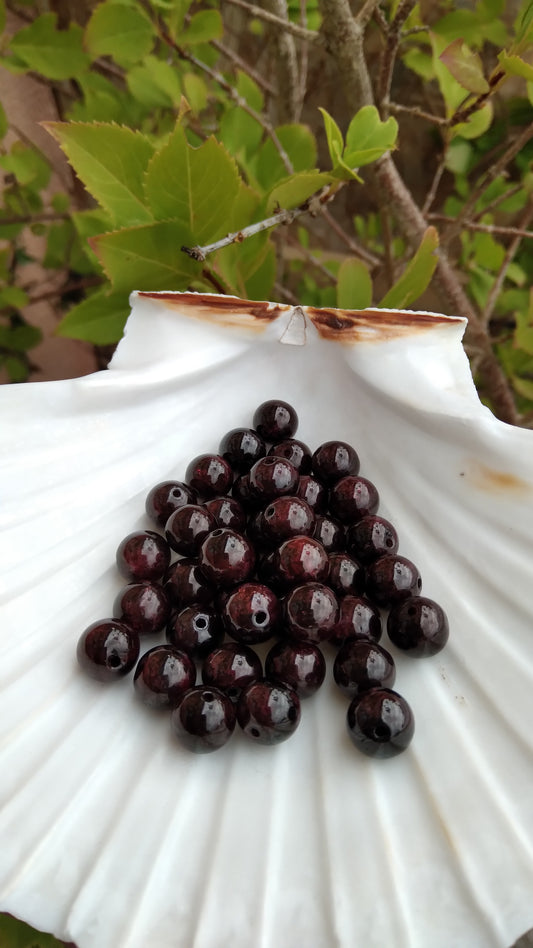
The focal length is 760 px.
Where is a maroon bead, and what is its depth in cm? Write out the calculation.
Position in the image: (380, 723)
Opposite edges: (364, 692), (397, 753)
Apparent size = √((397 − 364)² + (753 − 692)²) = 69 px
True size ≈ 1.1 cm
Distance from the camera = focal length × true size / apparent size = 760 × 1.1 / 69 = 12.1 cm
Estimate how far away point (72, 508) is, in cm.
14.8
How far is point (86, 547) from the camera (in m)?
0.147
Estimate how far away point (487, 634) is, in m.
0.137
